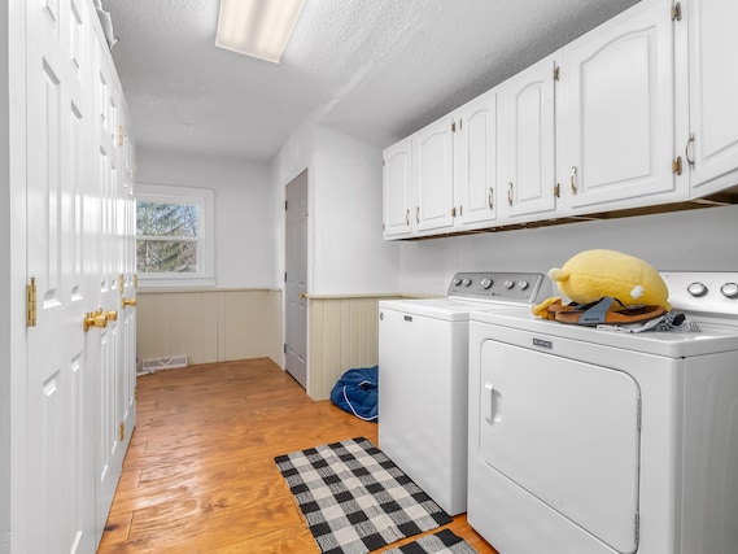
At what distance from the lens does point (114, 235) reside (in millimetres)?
1754

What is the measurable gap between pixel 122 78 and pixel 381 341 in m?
2.37

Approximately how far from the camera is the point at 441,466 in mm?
1680

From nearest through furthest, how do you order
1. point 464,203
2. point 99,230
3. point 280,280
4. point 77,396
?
point 77,396
point 99,230
point 464,203
point 280,280

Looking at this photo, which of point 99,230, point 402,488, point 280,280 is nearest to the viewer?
point 99,230

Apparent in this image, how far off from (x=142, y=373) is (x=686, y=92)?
4.44 m

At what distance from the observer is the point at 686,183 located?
122 cm

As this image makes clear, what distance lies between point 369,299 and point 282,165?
1.78m

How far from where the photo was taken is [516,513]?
1.33 meters

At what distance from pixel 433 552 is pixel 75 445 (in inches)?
49.6

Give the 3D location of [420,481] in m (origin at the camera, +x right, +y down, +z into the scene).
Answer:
(0.25, 0.99, 1.82)

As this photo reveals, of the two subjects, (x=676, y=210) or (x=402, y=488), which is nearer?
(x=676, y=210)

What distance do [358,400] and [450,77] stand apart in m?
2.24

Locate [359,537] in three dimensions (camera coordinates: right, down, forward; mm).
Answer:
(-35, 1028, 1489)

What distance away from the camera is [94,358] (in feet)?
4.34

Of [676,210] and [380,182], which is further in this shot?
[380,182]

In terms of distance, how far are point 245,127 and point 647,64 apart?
2.99m

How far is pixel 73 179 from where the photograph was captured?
3.43ft

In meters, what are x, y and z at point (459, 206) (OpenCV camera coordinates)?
(0.53, -0.41, 2.20)

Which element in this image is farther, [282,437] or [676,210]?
[282,437]

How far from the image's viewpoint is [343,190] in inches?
124

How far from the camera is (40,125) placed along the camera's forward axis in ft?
2.58

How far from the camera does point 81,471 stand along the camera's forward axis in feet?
3.77
